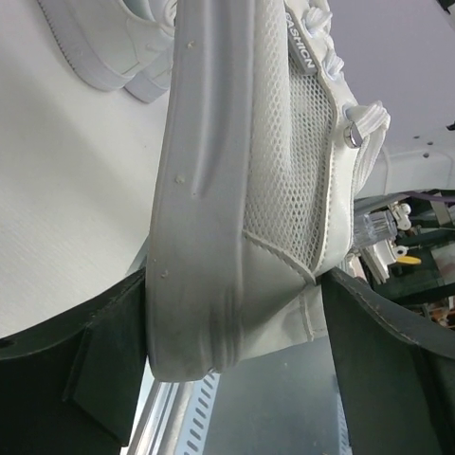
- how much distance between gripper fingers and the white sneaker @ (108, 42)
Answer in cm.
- That's about 35.5 centimeters.
